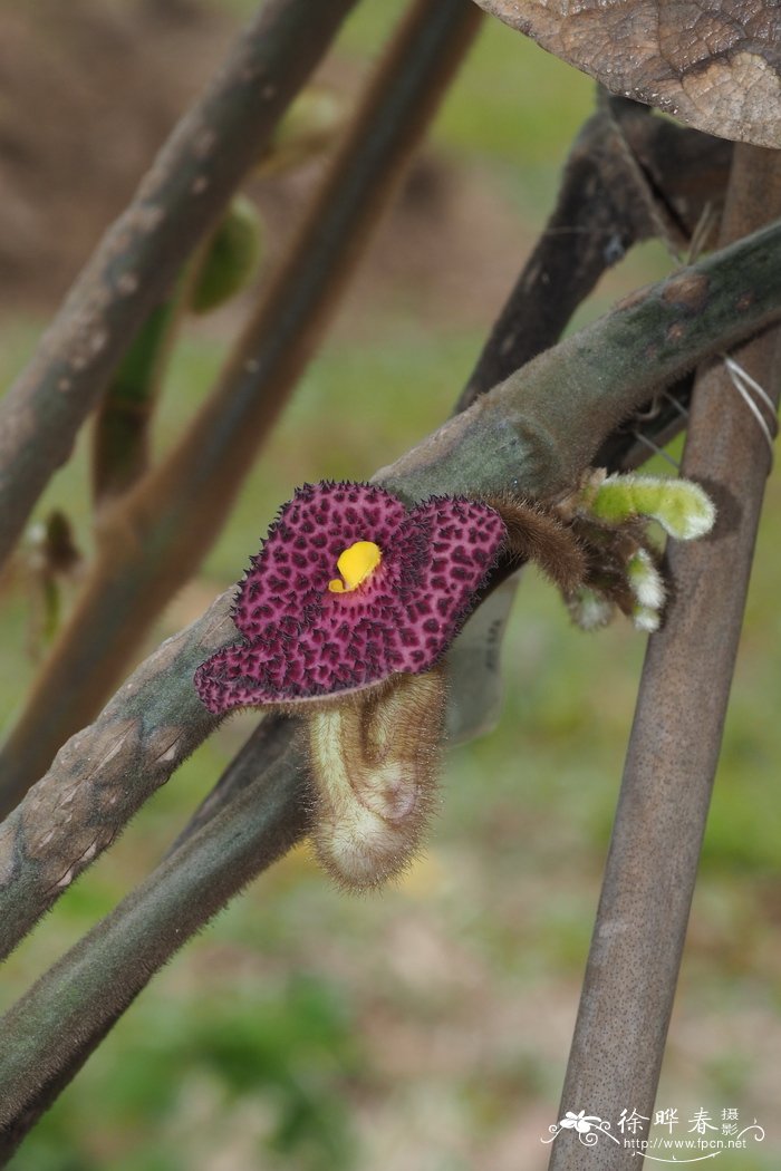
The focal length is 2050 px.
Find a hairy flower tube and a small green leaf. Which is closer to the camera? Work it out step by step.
Hairy flower tube: at (359, 656), depth ~ 23.8 cm
Small green leaf: at (229, 257), depth ~ 40.3 cm
Depths: 23.8 < 40.3
Closer to the camera: hairy flower tube
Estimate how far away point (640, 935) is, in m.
0.25
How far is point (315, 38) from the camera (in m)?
0.34
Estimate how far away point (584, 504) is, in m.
0.26
